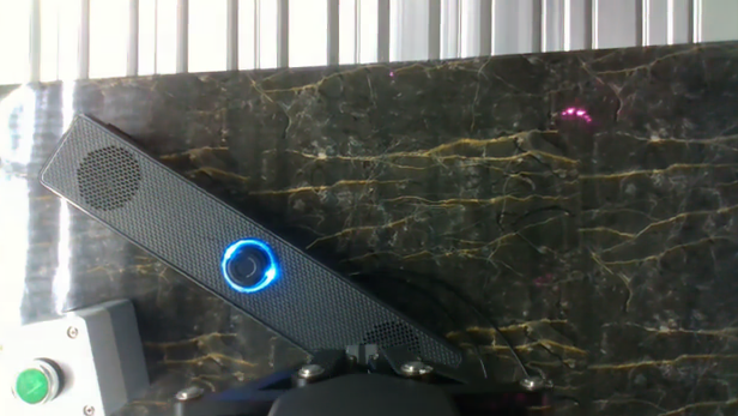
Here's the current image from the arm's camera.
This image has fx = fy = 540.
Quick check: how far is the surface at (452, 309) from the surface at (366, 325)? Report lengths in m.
Somewhere around 0.084 meters.
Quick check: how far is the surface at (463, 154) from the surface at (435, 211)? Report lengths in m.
Somewhere around 0.049 meters.
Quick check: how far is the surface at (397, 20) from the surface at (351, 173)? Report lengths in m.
Somewhere around 0.124 meters.
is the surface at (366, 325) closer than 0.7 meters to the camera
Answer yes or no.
Yes
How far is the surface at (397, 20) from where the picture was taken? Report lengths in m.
Roughly 0.421 meters from the viewpoint.
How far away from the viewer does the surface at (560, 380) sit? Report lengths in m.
Depth: 0.415 meters.
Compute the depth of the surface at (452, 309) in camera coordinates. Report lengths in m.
It's 0.417 meters away.
